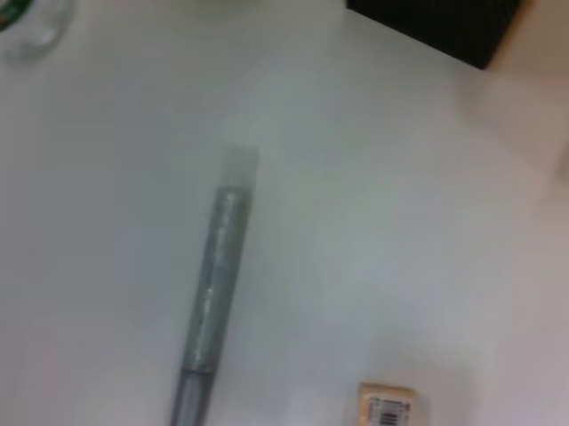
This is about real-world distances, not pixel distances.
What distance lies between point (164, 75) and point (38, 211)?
8.8 cm

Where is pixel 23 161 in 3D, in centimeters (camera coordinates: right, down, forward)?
(-12.9, -2.6, 26.3)

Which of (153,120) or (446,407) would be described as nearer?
(446,407)

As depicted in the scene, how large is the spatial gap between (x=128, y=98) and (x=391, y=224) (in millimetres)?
140

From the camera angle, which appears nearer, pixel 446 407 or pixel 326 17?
pixel 446 407

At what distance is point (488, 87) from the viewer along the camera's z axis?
0.790 ft

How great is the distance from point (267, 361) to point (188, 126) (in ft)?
0.375

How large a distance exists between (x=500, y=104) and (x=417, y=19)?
0.052 meters

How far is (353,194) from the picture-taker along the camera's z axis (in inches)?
9.40

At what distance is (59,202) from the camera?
25.6 centimetres

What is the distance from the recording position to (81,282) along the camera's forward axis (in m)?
0.246

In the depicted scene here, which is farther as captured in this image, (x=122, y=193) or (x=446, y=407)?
(x=122, y=193)

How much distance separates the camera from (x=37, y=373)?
241mm

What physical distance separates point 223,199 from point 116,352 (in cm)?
8.2

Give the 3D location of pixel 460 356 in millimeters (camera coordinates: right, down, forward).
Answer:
(69, 58, 221)

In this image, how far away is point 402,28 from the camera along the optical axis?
0.806 ft

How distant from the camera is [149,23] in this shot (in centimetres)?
26.9

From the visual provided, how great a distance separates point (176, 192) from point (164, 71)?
0.061m

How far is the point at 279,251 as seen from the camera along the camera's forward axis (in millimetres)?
238

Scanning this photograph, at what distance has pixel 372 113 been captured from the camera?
0.245 metres

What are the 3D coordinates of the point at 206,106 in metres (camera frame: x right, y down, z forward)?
(-0.040, -0.052, 0.256)
